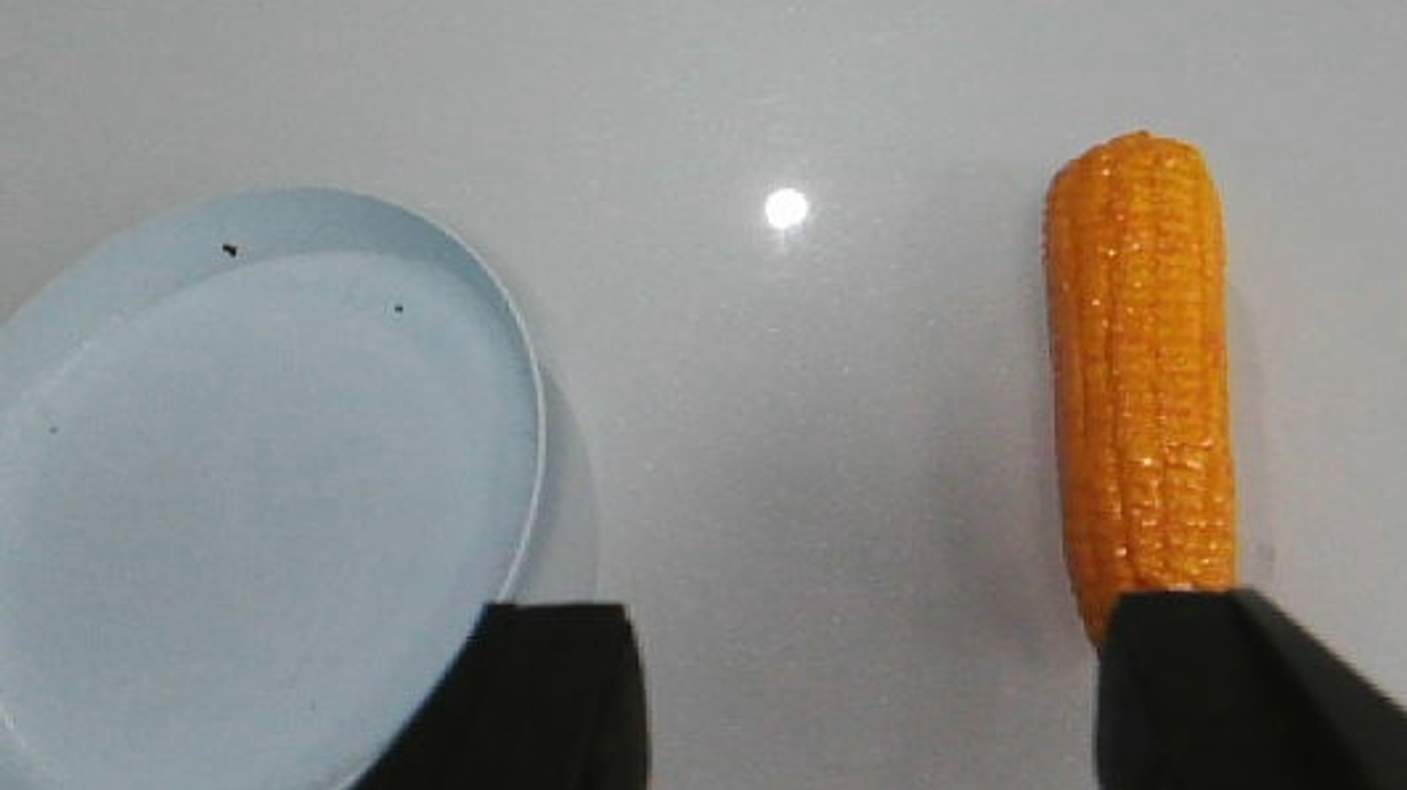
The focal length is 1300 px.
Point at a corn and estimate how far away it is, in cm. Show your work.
Position in the image: (1140, 380)
Edge pixels: (1055, 390), (1227, 383)
Apparent size = sqrt((1227 - 1055)**2 + (390 - 383)**2) = 172 px
Physical size ~ 3.9 cm
Depth = focal length * physical size / apparent size = 1300 * 3.9 / 172 = 29.5 cm
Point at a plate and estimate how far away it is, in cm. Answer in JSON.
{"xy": [160, 534], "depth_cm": 37.1}
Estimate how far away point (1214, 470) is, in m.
0.291
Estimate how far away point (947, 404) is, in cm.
35.0
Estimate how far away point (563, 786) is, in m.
0.088
